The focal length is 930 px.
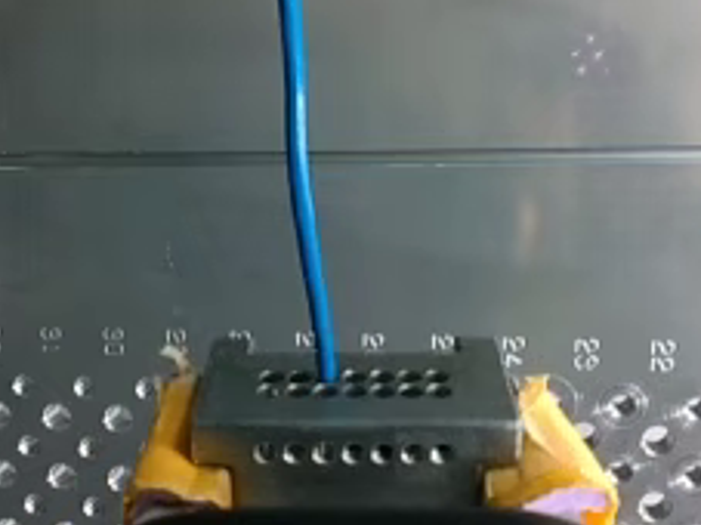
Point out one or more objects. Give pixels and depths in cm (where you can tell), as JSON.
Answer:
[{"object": "tabletop", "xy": [680, 69], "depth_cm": 24.2}, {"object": "blue cable", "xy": [298, 146]}]

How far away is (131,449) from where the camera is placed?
11.33 inches

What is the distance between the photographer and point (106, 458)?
11.41 inches

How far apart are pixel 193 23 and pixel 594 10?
10.8 centimetres

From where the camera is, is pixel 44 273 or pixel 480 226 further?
pixel 44 273

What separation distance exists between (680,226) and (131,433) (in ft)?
0.56

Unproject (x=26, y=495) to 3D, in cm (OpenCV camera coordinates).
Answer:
(-10.4, 7.5, 29.7)

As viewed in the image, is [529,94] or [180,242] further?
[180,242]

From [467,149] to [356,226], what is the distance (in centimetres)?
3.8

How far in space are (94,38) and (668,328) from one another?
17.9cm

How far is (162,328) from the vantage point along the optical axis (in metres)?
0.28

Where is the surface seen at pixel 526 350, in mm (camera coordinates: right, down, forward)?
(50, 25, 263)

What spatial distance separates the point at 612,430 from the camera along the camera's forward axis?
0.26 metres

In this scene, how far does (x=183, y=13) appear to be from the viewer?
258mm

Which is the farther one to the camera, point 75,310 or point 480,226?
point 75,310

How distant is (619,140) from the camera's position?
24.7cm

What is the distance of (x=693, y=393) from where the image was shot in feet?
0.85

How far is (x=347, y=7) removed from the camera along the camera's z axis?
0.824 feet
